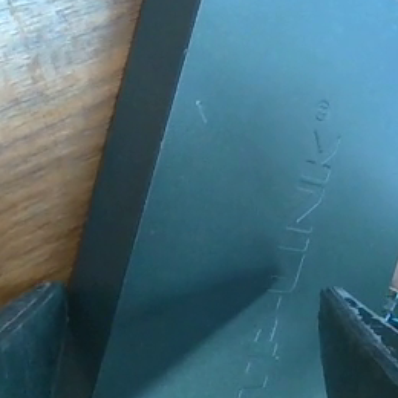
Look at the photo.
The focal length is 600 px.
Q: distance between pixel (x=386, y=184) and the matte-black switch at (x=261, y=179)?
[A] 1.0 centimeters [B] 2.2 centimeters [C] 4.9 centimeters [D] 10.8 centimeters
[C] 4.9 centimeters

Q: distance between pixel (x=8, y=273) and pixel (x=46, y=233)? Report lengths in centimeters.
1.3 centimeters.

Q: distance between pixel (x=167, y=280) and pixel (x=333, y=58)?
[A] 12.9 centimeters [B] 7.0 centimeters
[B] 7.0 centimeters

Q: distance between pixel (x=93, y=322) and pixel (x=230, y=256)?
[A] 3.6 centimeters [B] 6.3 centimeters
[A] 3.6 centimeters

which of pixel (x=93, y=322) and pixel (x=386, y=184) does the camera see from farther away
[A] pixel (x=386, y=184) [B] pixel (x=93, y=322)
[A] pixel (x=386, y=184)

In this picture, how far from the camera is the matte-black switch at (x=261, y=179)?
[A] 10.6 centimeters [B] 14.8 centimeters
[B] 14.8 centimeters

